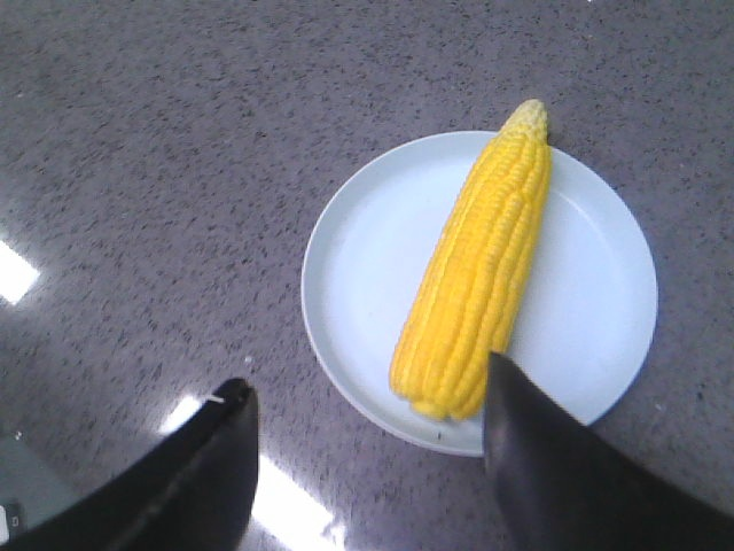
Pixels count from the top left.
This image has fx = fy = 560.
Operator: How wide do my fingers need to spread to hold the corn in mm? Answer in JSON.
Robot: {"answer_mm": 48}
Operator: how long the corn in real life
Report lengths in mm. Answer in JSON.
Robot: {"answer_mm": 180}
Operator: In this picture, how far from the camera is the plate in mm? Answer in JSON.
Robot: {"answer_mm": 300}
